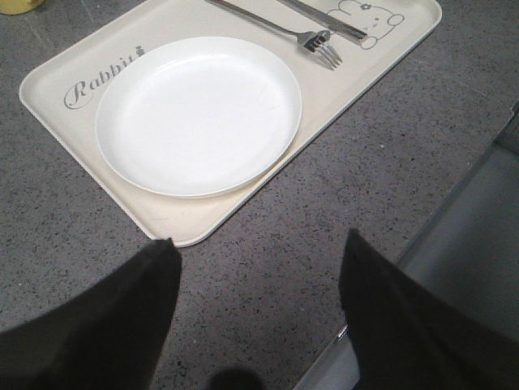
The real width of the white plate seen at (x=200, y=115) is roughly 182 millimeters.
